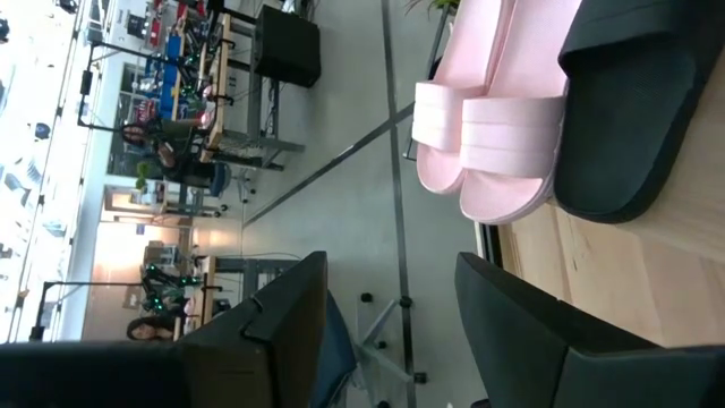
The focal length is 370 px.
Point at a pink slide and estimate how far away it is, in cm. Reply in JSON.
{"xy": [512, 118], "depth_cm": 32.5}
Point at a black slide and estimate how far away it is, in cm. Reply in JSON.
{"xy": [642, 45], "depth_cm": 24.7}
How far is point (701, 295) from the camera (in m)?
0.36
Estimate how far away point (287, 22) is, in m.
3.43
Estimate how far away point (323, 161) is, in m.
3.23
